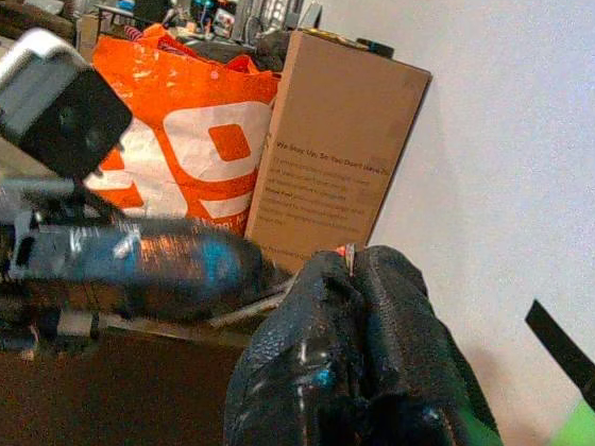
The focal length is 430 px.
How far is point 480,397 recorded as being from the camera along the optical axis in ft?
0.208

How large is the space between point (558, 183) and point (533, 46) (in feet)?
0.441

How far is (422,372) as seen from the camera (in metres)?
0.060

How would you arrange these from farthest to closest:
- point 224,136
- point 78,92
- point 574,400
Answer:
point 224,136
point 574,400
point 78,92

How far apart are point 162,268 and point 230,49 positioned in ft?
2.773

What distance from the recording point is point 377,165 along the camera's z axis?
0.559 metres

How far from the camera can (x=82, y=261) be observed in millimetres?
112

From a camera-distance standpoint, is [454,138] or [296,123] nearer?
[454,138]

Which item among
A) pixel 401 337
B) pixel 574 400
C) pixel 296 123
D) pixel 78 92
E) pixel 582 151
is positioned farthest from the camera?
pixel 296 123

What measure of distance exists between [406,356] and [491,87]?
0.398 m

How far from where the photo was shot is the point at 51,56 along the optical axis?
0.479 ft

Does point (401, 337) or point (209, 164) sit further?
point (209, 164)

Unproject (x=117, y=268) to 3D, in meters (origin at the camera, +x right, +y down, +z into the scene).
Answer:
(-0.045, 0.011, 0.107)

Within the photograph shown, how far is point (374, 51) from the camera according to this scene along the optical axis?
0.549 m

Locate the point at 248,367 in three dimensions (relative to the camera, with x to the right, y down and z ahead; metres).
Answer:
(-0.007, 0.022, 0.065)

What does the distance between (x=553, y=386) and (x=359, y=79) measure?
393 mm

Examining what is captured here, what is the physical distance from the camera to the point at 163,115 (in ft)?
2.155

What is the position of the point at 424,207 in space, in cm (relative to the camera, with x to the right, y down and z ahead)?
(14.1, -1.7, 46.9)

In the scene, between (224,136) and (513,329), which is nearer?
(513,329)

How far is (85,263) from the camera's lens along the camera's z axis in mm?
111

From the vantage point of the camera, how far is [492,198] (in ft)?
1.153

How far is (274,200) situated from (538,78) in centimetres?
33.8

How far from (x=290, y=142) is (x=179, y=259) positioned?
456 mm
